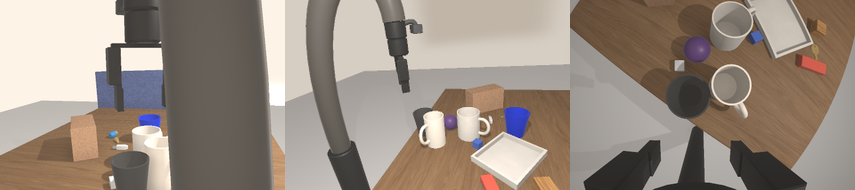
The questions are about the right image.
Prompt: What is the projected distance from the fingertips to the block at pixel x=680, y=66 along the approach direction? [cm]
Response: 17.7

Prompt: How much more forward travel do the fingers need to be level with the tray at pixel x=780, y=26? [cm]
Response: 18.0

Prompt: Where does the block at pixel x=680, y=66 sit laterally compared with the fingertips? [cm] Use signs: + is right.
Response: -3.3

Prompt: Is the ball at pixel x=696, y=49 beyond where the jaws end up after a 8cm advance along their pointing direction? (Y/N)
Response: Y.

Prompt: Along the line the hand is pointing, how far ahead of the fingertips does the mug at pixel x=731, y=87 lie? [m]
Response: 0.188

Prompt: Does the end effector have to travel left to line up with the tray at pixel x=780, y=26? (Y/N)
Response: N.

